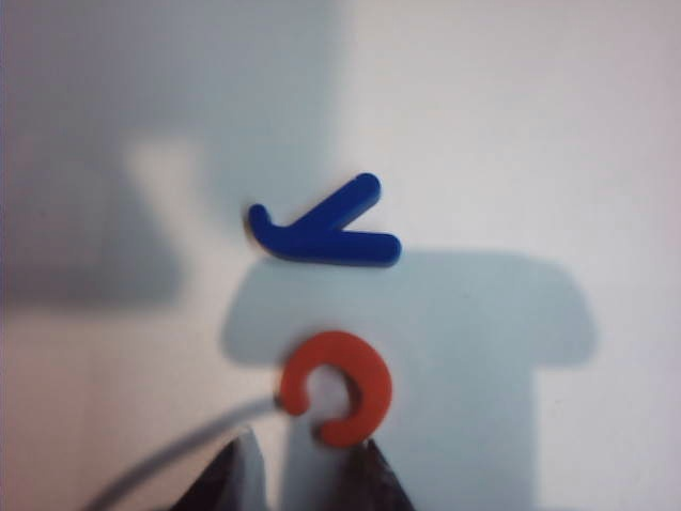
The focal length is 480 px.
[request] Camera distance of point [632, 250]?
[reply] 11.4 cm
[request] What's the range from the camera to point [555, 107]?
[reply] 12.2 cm
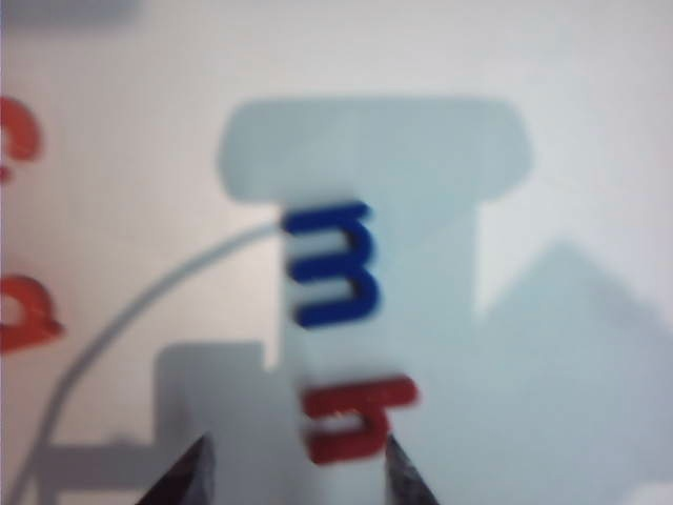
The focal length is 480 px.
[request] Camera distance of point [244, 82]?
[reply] 13.2 cm
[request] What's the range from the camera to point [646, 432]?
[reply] 14.3 cm
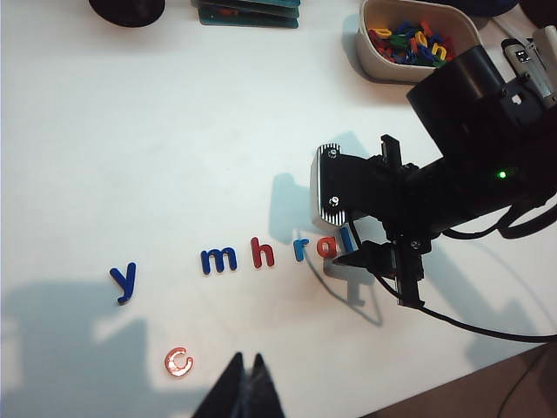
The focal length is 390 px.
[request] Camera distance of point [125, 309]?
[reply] 36.0 cm
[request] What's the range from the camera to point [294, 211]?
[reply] 44.1 cm
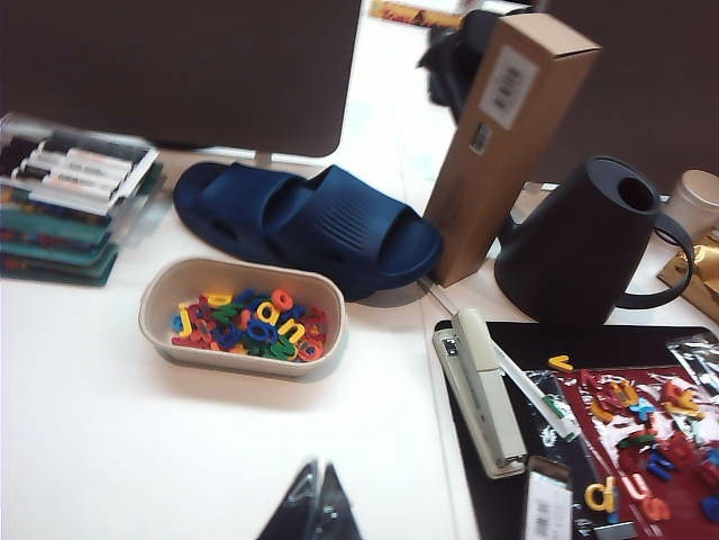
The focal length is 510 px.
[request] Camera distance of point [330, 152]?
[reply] 71.5 cm
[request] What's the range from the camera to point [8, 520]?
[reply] 38.6 cm
